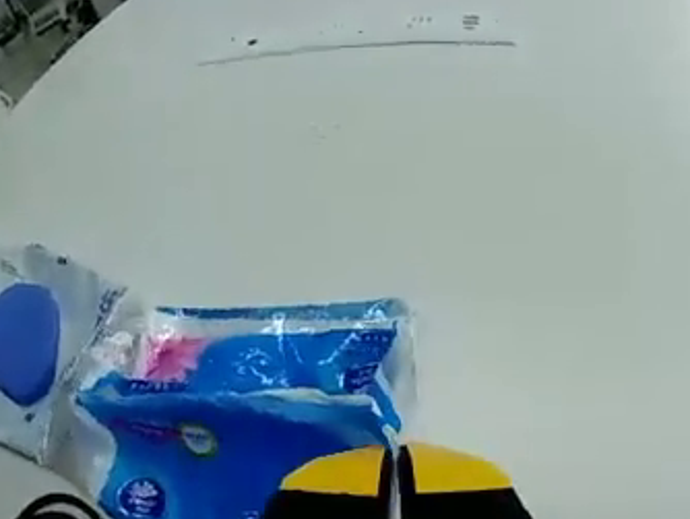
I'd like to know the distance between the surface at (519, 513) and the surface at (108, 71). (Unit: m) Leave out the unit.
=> 0.665
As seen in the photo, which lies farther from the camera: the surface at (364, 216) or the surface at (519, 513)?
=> surface at (364, 216)
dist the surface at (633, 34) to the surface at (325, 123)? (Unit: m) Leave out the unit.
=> 0.295
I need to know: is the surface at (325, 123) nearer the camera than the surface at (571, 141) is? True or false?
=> False.
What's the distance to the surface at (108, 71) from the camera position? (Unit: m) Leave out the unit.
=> 0.518
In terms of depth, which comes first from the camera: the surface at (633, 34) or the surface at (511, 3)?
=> surface at (633, 34)
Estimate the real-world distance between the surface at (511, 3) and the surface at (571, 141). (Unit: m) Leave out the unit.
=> 0.220
